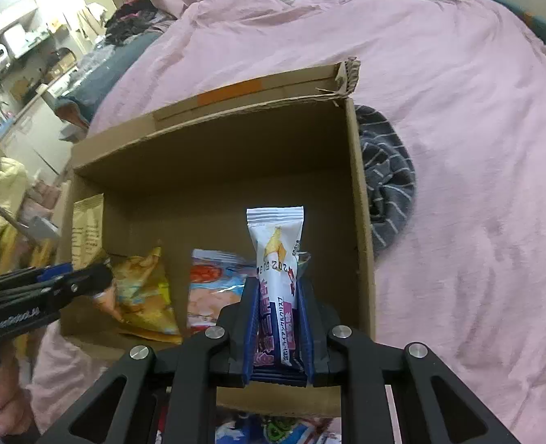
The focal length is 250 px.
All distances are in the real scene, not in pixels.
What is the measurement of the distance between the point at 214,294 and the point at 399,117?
0.33 metres

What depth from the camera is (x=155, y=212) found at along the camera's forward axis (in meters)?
0.28

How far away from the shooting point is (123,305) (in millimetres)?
203

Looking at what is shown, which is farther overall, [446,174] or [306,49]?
[306,49]

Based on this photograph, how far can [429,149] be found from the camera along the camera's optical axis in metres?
0.26

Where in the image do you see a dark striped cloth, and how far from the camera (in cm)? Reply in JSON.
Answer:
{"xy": [388, 191], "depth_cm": 21.1}

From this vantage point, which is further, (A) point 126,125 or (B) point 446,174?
(A) point 126,125

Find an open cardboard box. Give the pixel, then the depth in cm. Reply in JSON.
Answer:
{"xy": [362, 211], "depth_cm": 12.0}

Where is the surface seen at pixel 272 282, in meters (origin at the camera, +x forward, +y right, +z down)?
(0.108, 0.000, 0.026)

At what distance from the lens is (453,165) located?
234 millimetres

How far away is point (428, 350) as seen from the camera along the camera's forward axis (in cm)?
6.1

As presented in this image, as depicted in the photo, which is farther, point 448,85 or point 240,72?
point 240,72

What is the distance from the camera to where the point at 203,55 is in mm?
547

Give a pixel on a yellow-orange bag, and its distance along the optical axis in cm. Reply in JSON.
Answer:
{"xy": [144, 296], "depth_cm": 21.6}

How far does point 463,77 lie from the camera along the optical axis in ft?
0.98

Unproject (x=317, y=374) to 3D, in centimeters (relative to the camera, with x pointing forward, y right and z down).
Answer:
(6.3, 1.3, 4.4)

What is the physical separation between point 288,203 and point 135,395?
0.669ft

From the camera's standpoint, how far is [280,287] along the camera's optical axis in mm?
106

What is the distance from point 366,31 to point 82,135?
3.306 ft

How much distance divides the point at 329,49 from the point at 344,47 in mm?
38

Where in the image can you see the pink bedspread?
[491,153]
